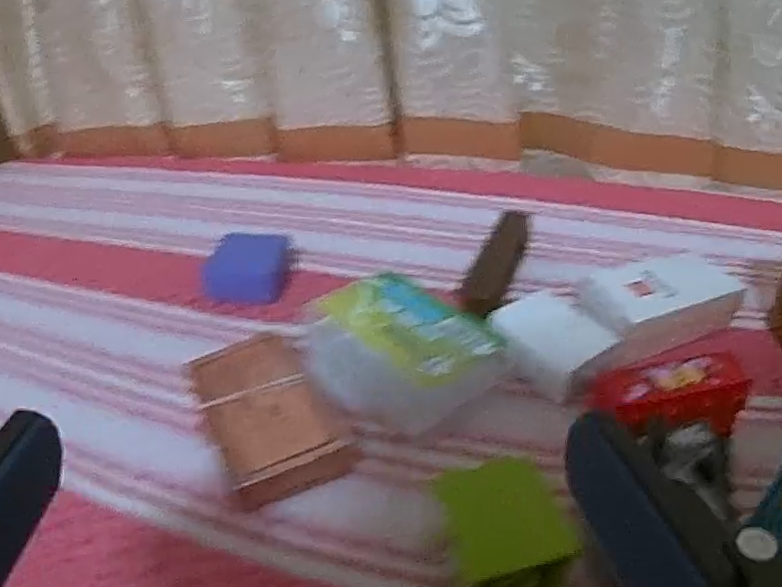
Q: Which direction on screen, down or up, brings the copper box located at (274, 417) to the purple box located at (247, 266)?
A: up
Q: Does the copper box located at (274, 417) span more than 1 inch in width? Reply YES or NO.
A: YES
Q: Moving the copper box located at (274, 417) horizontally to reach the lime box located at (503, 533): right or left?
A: right
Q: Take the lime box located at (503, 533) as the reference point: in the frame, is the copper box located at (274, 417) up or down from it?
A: up
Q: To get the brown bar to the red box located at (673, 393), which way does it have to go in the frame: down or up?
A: down
